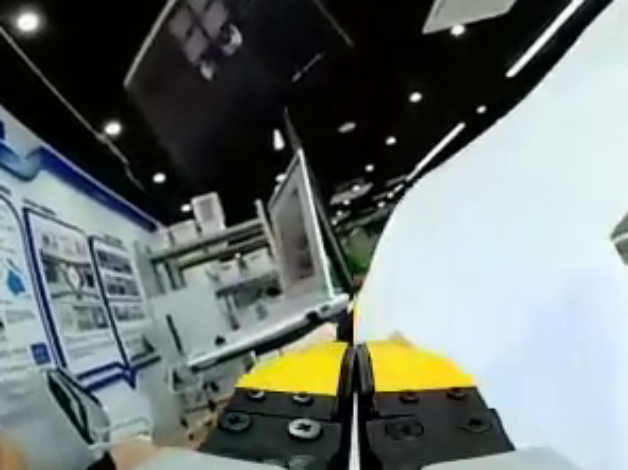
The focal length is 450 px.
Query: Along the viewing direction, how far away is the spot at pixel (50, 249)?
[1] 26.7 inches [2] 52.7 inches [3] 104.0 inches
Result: 3
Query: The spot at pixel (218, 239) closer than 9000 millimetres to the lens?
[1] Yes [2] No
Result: 1
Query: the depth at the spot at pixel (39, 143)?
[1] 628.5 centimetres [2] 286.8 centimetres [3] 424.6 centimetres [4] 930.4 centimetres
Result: 2
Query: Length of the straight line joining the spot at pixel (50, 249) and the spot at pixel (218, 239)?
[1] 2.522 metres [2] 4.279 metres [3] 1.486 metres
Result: 1
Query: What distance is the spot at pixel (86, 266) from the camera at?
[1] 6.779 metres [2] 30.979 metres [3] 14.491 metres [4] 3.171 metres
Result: 4
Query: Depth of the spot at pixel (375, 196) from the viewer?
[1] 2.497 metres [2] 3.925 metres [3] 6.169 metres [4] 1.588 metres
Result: 3
